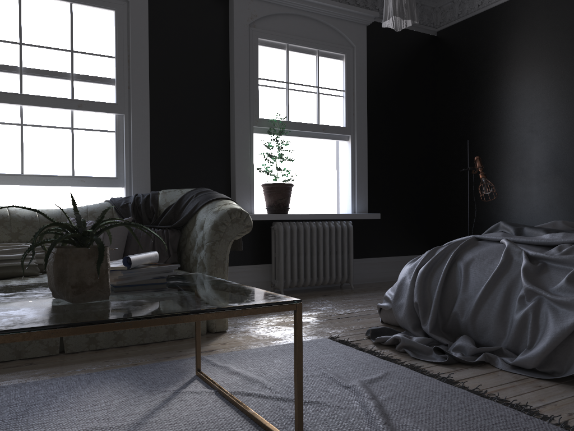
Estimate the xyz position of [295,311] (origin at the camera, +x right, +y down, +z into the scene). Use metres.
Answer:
(0.03, 0.30, 1.77)

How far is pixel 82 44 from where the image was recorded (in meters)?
4.73

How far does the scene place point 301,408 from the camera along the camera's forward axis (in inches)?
69.8

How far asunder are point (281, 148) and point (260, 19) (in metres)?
1.53

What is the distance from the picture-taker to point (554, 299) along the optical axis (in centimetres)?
266

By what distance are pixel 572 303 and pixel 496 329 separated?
52 centimetres

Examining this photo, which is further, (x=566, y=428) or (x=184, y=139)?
(x=184, y=139)

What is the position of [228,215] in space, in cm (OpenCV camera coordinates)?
(-44, -7, 376)

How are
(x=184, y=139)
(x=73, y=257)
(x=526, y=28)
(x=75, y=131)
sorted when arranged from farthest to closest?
(x=526, y=28), (x=184, y=139), (x=75, y=131), (x=73, y=257)

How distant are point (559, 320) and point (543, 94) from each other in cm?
403

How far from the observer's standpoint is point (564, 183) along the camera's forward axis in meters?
5.56

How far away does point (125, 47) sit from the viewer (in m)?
4.90

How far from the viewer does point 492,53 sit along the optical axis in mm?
6350

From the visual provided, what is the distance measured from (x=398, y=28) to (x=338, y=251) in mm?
3477

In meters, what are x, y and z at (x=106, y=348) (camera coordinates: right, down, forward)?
(-1.21, 0.82, 3.33)

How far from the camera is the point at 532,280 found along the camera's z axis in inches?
113

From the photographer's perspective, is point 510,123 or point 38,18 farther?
point 510,123

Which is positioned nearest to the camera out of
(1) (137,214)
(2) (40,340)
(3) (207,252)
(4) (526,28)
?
(2) (40,340)

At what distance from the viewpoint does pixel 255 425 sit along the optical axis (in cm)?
205

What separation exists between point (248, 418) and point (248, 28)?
456 centimetres

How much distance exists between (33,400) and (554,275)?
282 cm

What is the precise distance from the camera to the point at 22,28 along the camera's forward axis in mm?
4484

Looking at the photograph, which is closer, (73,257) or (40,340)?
(73,257)
